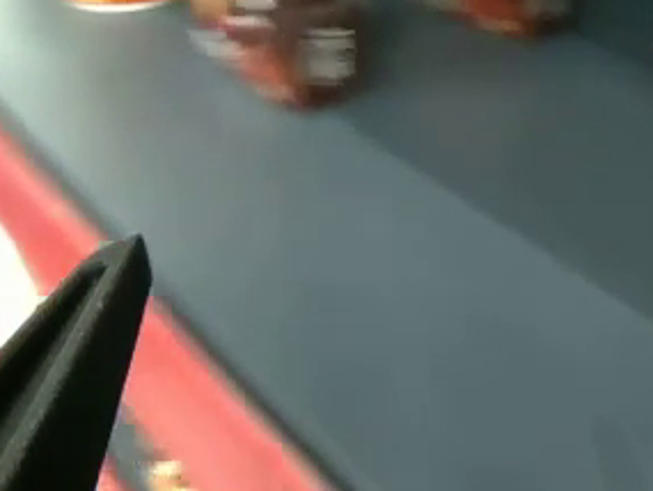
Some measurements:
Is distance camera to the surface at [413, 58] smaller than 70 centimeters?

Yes

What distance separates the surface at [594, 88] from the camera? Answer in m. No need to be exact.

0.38 meters

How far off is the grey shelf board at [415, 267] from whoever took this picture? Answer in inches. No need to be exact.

11 inches

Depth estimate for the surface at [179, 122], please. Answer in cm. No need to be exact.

38 centimeters

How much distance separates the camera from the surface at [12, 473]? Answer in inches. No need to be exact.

3 inches

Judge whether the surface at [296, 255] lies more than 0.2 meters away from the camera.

Yes

